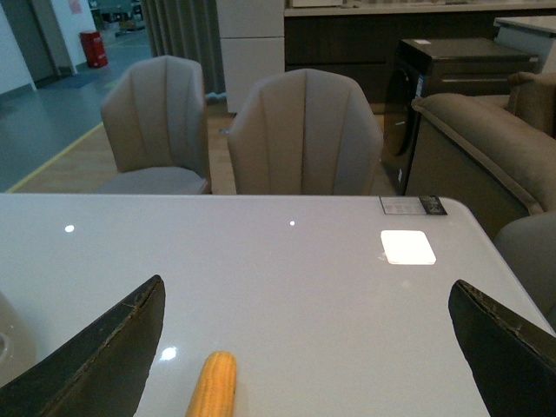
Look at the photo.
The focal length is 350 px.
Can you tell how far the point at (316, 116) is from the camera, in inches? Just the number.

40.5

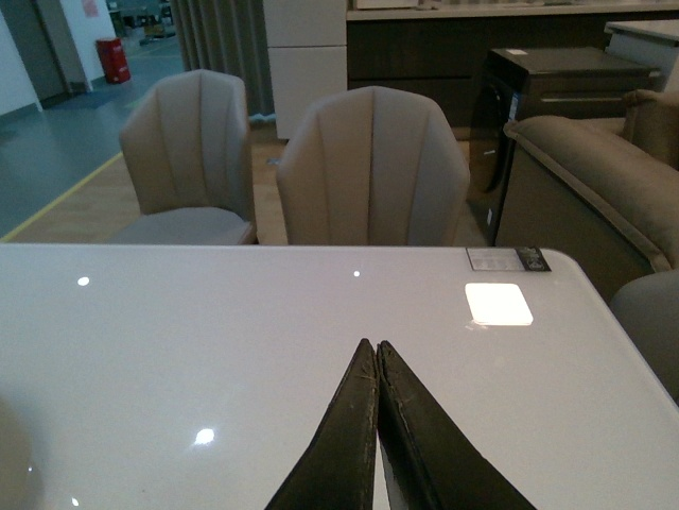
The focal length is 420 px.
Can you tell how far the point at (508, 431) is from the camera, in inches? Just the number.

19.1

